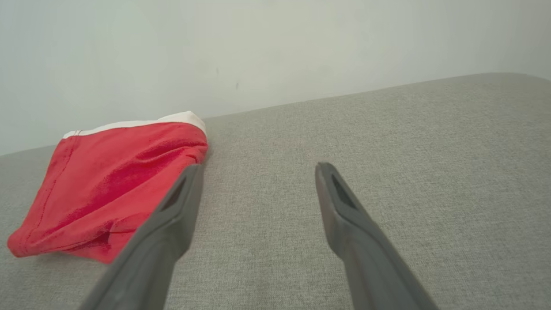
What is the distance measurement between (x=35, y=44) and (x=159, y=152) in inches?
20.85

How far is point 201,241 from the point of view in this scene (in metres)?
0.224

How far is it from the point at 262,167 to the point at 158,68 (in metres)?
0.423

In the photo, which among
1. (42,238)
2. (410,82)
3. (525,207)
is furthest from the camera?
(410,82)

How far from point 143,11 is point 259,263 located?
1.770ft

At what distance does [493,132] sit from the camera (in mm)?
278

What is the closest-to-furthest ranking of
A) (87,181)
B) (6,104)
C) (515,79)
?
(87,181) → (515,79) → (6,104)

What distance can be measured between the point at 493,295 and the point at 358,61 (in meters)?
0.488

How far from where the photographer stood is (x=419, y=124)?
311mm

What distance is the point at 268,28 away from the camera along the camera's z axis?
54.1cm

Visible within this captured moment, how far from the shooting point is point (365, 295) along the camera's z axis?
2.55 inches

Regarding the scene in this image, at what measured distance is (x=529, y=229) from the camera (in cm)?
18.4

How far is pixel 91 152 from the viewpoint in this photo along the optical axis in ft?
0.935

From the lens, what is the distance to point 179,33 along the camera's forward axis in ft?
1.805

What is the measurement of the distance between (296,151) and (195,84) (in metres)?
0.383

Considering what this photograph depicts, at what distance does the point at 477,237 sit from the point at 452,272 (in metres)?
0.035

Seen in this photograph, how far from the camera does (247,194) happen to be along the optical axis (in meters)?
0.260

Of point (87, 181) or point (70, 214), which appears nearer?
point (70, 214)

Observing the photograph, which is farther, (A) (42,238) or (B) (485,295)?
(A) (42,238)

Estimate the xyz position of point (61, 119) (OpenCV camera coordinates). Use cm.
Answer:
(-51.6, -8.6, 65.4)

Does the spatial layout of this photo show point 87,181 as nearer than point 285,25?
Yes

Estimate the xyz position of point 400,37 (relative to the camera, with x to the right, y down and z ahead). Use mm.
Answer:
(235, -223, 538)

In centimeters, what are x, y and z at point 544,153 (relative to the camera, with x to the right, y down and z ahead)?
(23.3, -0.1, 23.9)
